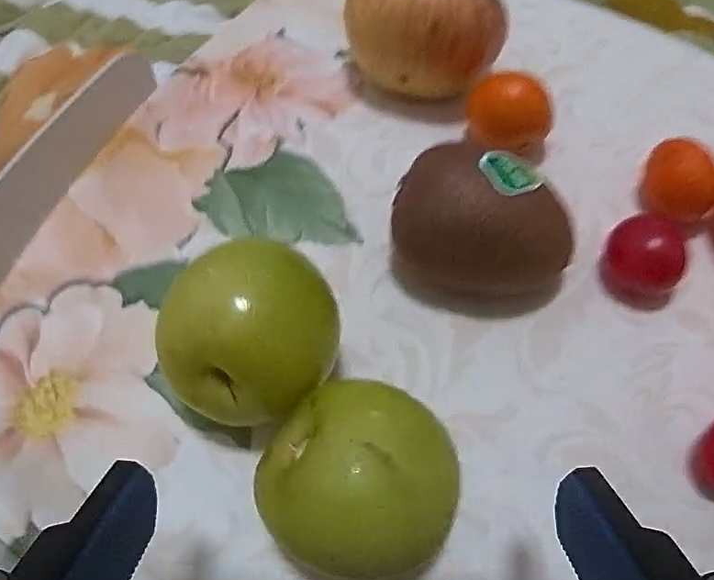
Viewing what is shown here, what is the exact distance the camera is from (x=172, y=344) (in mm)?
148

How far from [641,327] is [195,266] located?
0.511 ft

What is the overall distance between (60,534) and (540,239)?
0.154 metres

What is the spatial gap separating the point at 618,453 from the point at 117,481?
0.491 ft

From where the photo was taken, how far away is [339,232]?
0.213 meters

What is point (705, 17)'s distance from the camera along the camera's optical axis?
0.624 metres

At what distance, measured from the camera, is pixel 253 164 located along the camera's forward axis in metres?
0.233

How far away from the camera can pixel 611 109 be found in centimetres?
25.4

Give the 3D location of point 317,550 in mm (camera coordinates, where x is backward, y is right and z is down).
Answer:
(-123, -9, 61)

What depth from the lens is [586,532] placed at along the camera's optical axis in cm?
9.3

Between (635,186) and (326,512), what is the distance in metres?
0.193

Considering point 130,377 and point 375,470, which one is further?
point 130,377

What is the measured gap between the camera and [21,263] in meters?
0.205

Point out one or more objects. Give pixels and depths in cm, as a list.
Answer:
- red-yellow apple [423,27]: 20.7 cm
- brown kiwi [480,228]: 17.1 cm
- white-clothed table [510,381]: 18.1 cm

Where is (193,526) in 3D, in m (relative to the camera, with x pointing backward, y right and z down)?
(-0.156, -0.050, 0.071)

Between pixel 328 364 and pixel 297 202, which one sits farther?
pixel 297 202

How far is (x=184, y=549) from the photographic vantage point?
152mm

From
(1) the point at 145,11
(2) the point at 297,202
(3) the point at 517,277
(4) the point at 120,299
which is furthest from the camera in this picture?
(1) the point at 145,11
